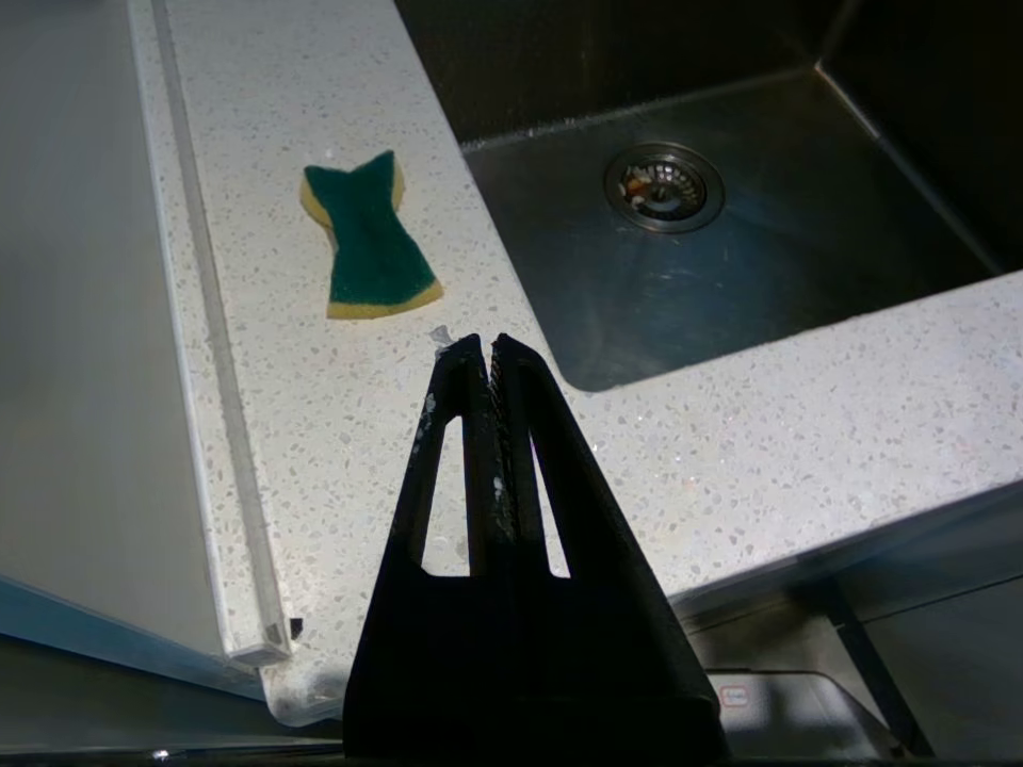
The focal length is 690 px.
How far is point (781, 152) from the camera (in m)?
0.69
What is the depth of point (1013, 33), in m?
0.56
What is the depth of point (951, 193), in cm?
65.0
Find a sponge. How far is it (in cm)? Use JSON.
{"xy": [387, 283], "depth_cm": 35.4}
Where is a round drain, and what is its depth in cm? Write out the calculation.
Location: (666, 193)
Edge pixels: (607, 168), (720, 206)
Apparent size = √((720 − 607)² + (206 − 168)²) = 119 px
Real size ≈ 11.6 cm
Depth = focal length × real size ÷ apparent size = 690 × 11.6 ÷ 119 = 67.3 cm
